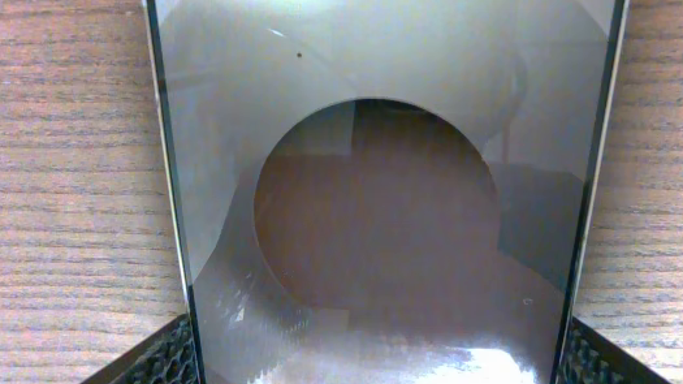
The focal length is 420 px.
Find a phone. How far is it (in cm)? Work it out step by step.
Location: (387, 83)
Edges: (171, 190), (593, 190)
Size in pixels = 593 − 171 = 422 px
Physical size ≈ 8.5 cm
Depth = focal length × physical size ÷ size in pixels = 420 × 8.5 ÷ 422 = 8.5 cm
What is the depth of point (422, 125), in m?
0.080
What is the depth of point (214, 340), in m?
0.094
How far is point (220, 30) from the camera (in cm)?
7.5
